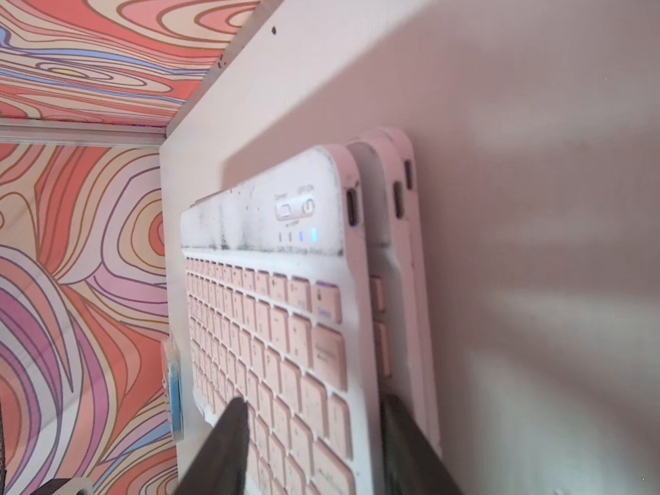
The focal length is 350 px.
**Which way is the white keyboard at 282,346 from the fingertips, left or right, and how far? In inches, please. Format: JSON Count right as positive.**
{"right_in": -0.5}

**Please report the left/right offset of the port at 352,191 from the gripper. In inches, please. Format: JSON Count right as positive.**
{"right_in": 0.4}

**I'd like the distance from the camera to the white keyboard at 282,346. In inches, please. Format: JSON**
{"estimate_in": 5.5}

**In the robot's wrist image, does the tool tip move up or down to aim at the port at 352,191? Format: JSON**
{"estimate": "up"}

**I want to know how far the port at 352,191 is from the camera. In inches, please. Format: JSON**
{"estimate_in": 4.0}

